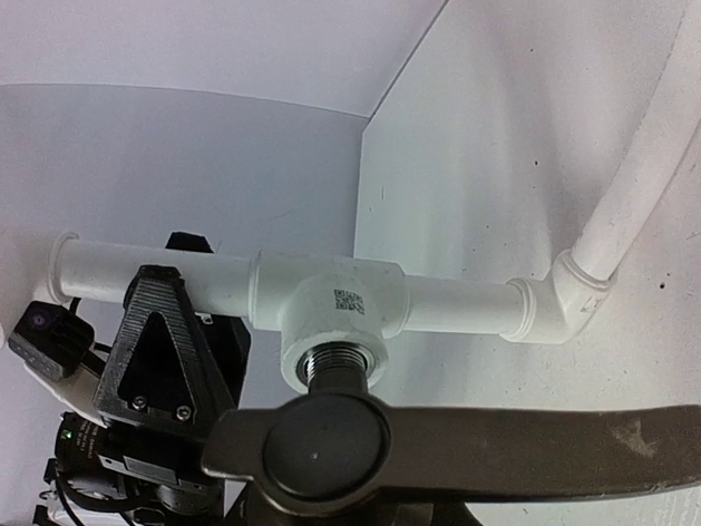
**Question:** What is the Euclidean distance between the diagonal brace pipe @ [638, 183] and the dark grey-black faucet @ [444, 442]?
1: 4 centimetres 2: 8 centimetres 3: 15 centimetres
**Answer:** 3

**Question:** Is the surface at [411, 163] less than 35 centimetres from the camera?
1: Yes 2: No
**Answer:** 2

**Question:** Roughly how far is the lowest tee @ [329, 300] from the surface at [216, 100] in the actual scene?
1: 76 centimetres 2: 38 centimetres
**Answer:** 1

**Question:** how far away is the diagonal brace pipe @ [638, 183] from the camera in this shot
1: 13 centimetres 2: 27 centimetres
**Answer:** 1

**Question:** please estimate depth for the surface at [216, 100]
1: 44 centimetres 2: 74 centimetres
**Answer:** 2

**Question:** Report the depth value at the lowest tee @ [329, 300].
1: 31 centimetres 2: 9 centimetres 3: 13 centimetres 4: 20 centimetres
**Answer:** 3

